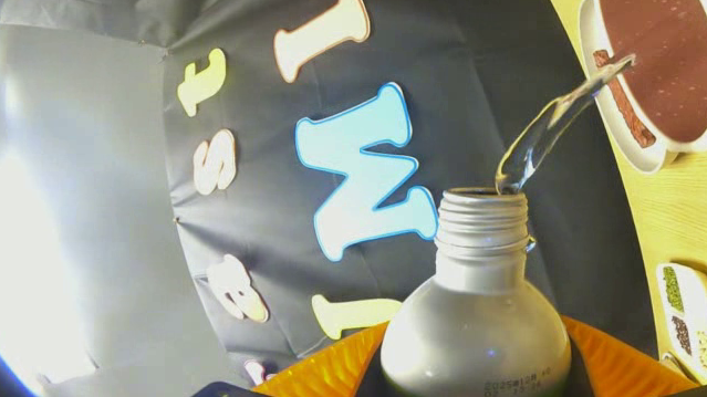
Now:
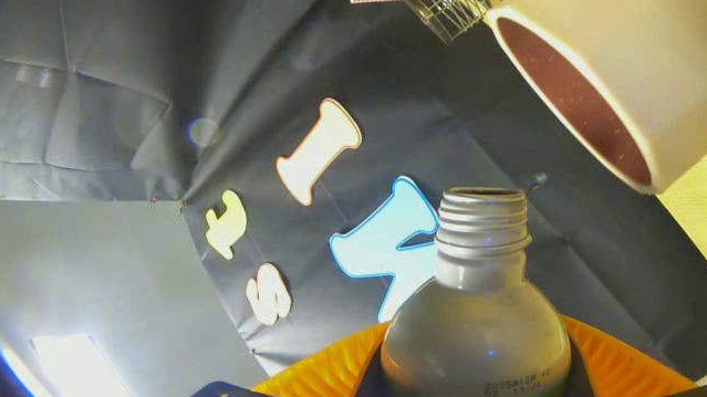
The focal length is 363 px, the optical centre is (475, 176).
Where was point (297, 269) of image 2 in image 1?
[253, 142]
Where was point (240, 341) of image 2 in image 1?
[169, 206]
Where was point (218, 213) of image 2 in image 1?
[198, 69]
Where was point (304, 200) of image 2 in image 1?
[288, 77]
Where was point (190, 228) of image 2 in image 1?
[165, 77]
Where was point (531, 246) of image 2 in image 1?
hidden
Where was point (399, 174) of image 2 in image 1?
[391, 80]
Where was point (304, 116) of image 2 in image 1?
out of view
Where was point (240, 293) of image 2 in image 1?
[188, 154]
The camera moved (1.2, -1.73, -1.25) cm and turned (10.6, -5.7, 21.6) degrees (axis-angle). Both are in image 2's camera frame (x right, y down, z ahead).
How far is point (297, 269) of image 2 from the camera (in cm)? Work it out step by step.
Match in image 1: (253, 142)
Lens distortion: too large to triangulate
Depth by eye ~ 82.6 cm
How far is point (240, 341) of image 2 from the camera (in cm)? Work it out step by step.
Match in image 1: (169, 206)
Lens distortion: too large to triangulate
Depth by eye ~ 95.1 cm
